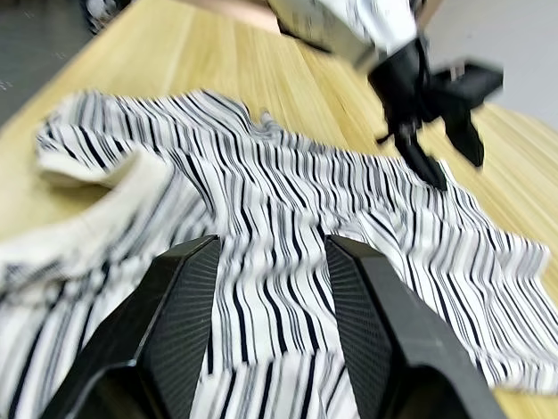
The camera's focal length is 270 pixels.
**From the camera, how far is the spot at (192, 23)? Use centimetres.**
51.8 centimetres

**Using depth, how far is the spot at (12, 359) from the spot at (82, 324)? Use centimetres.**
2.8 centimetres

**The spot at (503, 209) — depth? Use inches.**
14.5 inches

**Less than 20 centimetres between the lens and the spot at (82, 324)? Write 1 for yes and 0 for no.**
1

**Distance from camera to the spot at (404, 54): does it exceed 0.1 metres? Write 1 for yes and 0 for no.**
1

